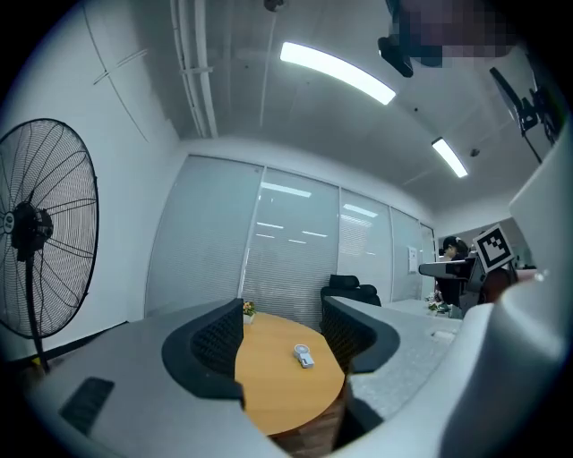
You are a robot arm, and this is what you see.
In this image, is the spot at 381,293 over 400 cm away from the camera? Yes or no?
No.

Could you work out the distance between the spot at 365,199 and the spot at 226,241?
Approx. 217 cm.

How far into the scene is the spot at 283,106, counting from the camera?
Approx. 188 cm.

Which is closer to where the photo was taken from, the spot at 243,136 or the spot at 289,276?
The spot at 289,276.

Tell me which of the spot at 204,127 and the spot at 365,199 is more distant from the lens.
The spot at 365,199.

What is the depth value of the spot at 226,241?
Approx. 142 cm.

